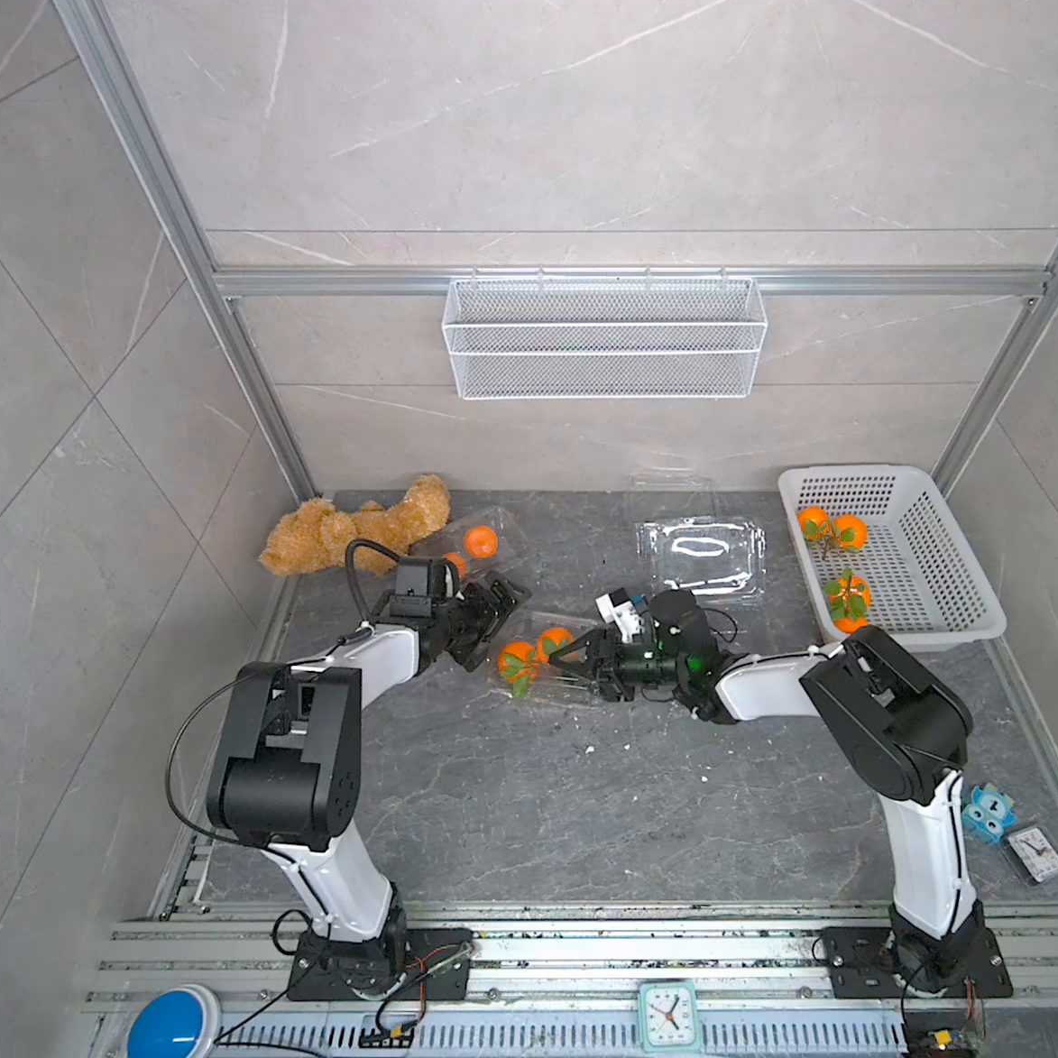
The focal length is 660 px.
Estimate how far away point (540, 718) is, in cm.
94.9
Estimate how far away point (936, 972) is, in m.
0.66
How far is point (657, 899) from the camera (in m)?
0.80
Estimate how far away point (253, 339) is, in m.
1.01
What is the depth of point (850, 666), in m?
0.60
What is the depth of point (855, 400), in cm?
110.8
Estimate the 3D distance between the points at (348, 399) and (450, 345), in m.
0.30
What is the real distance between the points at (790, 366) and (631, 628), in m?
0.51
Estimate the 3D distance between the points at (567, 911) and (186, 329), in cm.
92.8
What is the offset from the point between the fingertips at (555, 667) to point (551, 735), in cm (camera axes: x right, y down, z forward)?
-0.7, 10.2, 2.5
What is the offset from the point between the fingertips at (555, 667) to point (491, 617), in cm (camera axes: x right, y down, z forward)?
-8.2, -7.3, -4.2
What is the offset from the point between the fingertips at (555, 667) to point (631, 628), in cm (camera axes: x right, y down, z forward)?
10.5, -5.4, -0.6
